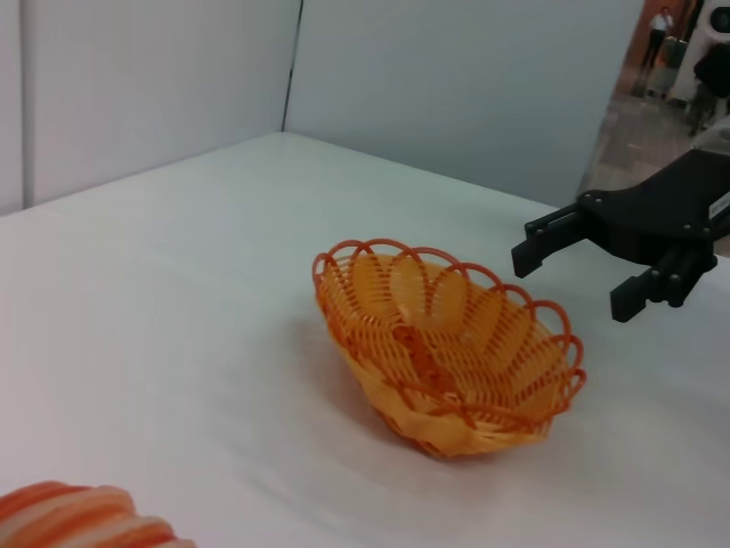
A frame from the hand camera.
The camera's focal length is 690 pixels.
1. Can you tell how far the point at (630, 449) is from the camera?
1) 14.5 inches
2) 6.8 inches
1
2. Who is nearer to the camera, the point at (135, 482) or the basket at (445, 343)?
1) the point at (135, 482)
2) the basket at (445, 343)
1
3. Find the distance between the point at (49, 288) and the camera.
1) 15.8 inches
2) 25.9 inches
1
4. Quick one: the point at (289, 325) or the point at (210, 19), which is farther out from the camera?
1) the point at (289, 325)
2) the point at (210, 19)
2
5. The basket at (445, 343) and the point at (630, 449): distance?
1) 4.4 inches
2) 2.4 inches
1
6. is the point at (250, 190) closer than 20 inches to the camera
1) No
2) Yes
1
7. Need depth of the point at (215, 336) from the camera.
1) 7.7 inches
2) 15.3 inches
2
